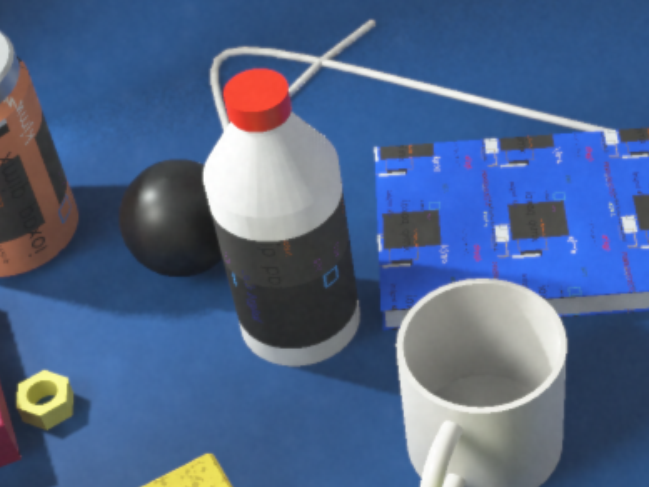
direct distance the book at column 549, row 220–the spot at column 186, row 205 (metres) = 0.20
distance between the nut at column 44, row 389 and the spot at column 564, row 160 (metres) = 0.32
the nut at column 44, row 389 compared to the spot at column 486, row 472, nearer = spot at column 486, row 472
the book at column 549, row 220 z-depth (metres) = 0.75
less depth (the spot at column 361, row 222 vs the spot at column 442, row 311) = spot at column 442, row 311
distance camera to the spot at column 186, row 205 (metres) = 0.73
Euclidean distance the spot at column 486, row 472 to the spot at column 361, row 222 (metres) = 0.21
the spot at column 564, row 160 depth value (metres) = 0.79
